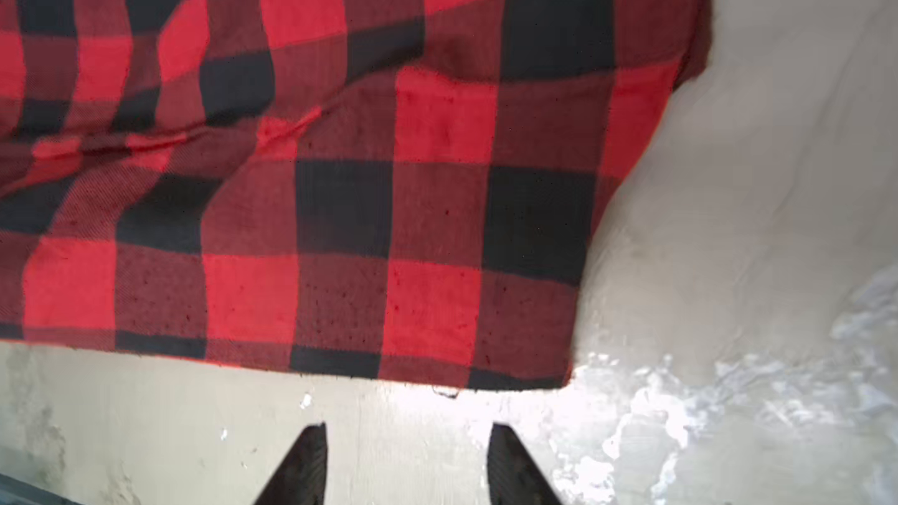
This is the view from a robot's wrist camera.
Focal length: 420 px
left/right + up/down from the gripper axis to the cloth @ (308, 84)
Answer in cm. left 4.5 centimetres, then up 4.9 centimetres
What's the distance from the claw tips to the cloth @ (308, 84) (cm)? ~16.3 centimetres
